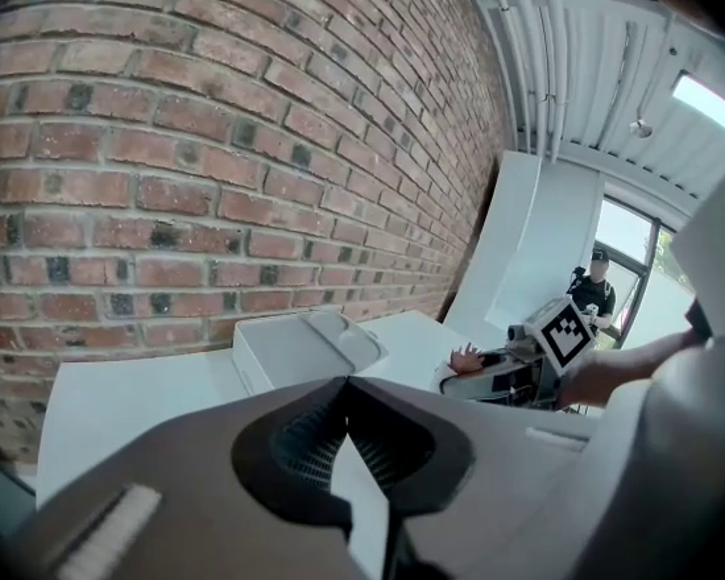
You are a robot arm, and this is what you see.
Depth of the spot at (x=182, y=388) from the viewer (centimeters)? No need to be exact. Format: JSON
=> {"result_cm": 24}
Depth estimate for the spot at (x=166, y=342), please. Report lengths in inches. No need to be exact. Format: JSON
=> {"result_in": 10}
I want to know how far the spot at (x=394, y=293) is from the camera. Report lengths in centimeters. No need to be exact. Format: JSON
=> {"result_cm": 79}
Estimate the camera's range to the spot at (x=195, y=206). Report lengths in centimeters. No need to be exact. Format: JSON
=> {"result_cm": 22}
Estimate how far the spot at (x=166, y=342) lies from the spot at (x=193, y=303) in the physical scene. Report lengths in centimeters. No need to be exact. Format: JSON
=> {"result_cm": 9}
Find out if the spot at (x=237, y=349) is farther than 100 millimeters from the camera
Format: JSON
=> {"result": true}
